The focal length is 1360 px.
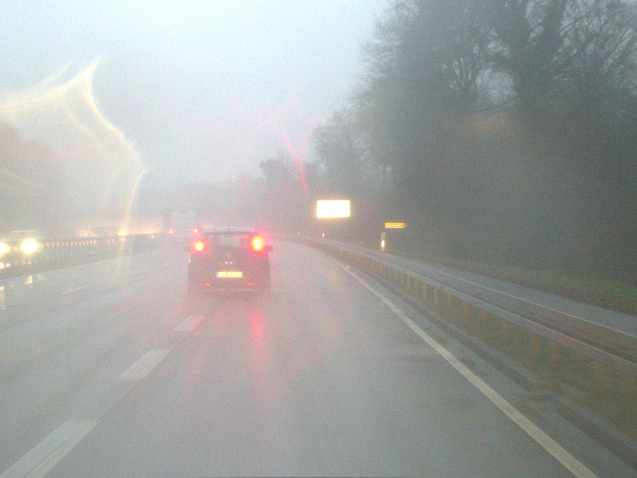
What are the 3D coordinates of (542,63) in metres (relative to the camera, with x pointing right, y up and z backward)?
(10.44, 8.15, -63.78)

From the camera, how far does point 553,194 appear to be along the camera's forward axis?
165ft

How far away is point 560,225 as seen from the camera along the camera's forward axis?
50.3 m

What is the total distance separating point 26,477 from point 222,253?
18.1m

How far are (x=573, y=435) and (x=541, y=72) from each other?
55256mm

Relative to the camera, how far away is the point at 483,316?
69.7 ft

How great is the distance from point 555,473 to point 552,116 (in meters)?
56.9

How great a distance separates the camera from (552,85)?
62.0 meters

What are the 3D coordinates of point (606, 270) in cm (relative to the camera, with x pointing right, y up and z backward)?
(824, -89, -3917)

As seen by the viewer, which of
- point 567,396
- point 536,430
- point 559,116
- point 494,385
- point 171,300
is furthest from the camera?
point 559,116

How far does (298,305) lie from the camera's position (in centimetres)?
2608

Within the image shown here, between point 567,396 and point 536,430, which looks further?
point 567,396

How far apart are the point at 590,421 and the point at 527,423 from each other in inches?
20.9

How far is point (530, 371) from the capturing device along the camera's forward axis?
45.2 feet

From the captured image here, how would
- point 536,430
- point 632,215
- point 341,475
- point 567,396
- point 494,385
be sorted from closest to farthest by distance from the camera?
point 341,475 < point 536,430 < point 567,396 < point 494,385 < point 632,215

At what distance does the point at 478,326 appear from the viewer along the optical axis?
19327 mm

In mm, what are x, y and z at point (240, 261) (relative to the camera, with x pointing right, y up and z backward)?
(-1499, -431, -26098)

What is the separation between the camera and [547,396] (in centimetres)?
1227

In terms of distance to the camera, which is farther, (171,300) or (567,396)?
(171,300)

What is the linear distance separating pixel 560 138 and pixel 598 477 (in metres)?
56.3

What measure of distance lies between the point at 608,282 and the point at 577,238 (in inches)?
419

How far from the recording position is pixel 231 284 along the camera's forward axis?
26056 millimetres

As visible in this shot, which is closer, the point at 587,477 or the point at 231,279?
the point at 587,477
